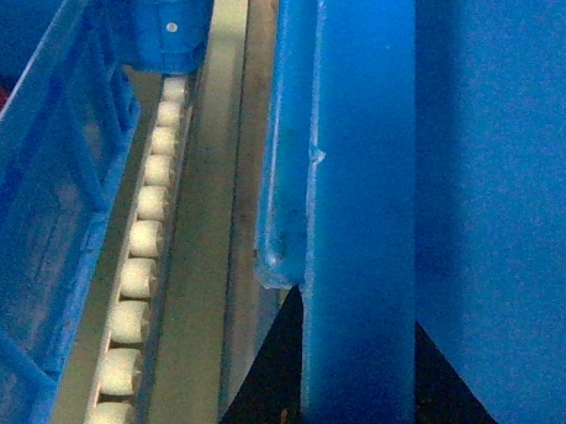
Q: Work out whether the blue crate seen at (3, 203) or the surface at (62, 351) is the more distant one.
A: The surface at (62, 351)
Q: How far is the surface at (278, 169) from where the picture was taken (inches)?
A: 3.7in
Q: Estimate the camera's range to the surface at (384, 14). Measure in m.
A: 0.075m
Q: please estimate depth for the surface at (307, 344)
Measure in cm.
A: 6.9cm
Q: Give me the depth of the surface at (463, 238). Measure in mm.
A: 232mm
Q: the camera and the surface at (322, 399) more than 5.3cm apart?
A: Yes
